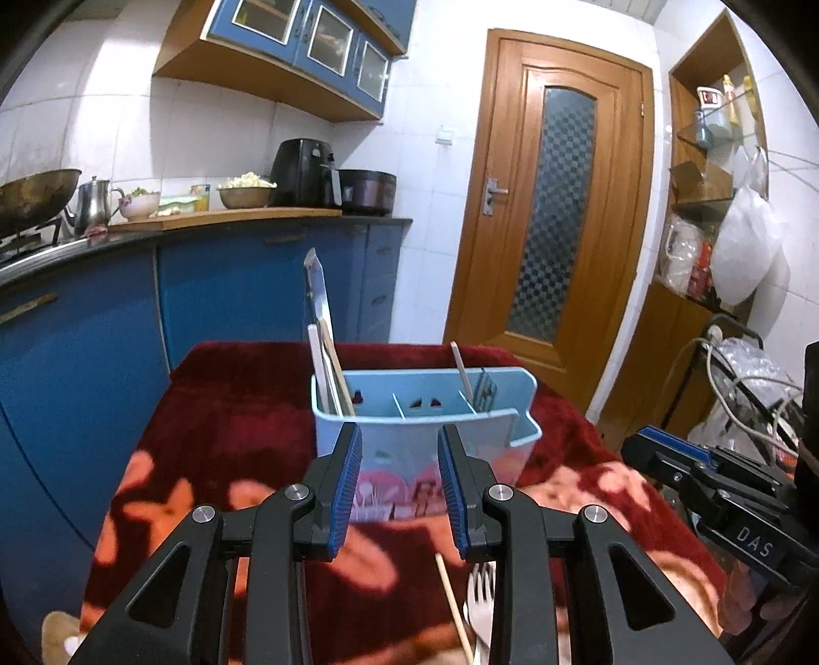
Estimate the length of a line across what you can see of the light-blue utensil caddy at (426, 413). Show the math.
True size ≈ 9.3 cm
Edge pixels: (425, 369), (428, 484)
Size in pixels = √((428 - 425)² + (484 - 369)²) = 115 px
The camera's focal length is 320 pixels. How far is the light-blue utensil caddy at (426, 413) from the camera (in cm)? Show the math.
Distance = focal length · true size / size in pixels = 320 · 9.3 / 115 = 25.9 cm
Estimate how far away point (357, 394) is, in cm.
25.1
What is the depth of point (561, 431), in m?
0.366
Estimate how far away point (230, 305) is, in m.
0.638
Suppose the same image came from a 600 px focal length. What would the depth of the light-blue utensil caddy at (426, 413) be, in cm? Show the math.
Distance = focal length · true size / size in pixels = 600 · 9.3 / 115 = 48.5 cm
